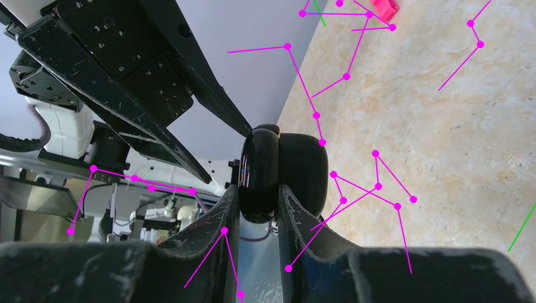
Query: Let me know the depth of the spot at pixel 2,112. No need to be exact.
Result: about 0.70 metres
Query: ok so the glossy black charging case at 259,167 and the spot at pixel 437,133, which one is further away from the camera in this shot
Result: the spot at pixel 437,133
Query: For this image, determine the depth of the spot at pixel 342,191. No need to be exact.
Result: about 0.46 metres
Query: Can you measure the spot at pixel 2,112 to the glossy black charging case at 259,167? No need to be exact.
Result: about 0.89 metres
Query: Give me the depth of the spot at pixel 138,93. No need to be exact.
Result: about 0.19 metres
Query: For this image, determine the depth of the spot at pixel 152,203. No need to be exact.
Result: about 0.91 metres
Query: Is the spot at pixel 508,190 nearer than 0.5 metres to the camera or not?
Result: yep
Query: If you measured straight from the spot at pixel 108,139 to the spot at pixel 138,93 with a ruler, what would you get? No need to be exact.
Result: about 0.35 metres
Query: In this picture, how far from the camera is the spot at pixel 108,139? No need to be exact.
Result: about 0.49 metres
